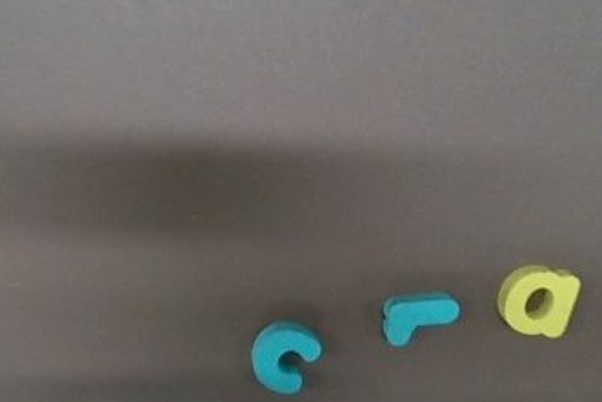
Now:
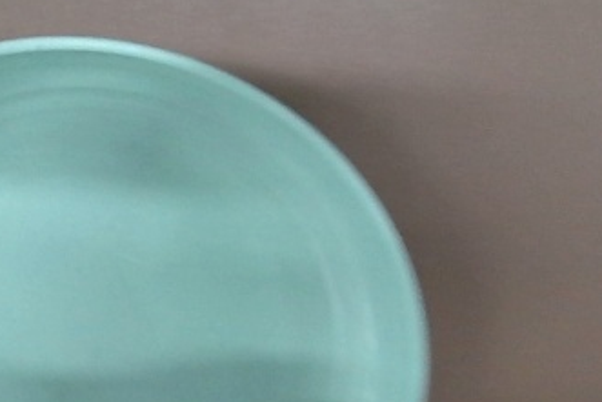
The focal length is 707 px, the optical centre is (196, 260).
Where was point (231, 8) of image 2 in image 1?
out of view
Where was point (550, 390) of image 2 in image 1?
out of view
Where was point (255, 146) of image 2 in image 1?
out of view
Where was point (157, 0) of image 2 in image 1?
out of view
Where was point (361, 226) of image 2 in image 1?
out of view
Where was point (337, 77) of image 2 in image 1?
out of view
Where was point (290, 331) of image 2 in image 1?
out of view
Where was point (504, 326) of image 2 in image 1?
out of view
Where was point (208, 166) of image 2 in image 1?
out of view
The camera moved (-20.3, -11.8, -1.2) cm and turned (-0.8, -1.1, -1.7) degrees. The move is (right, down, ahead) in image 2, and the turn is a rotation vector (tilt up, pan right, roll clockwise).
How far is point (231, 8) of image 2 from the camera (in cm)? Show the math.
Match in image 1: out of view, so can't triangulate
Estimated depth ≈ 19.6 cm
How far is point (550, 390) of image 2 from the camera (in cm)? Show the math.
Match in image 1: out of view, so can't triangulate
Estimated depth ≈ 23.4 cm
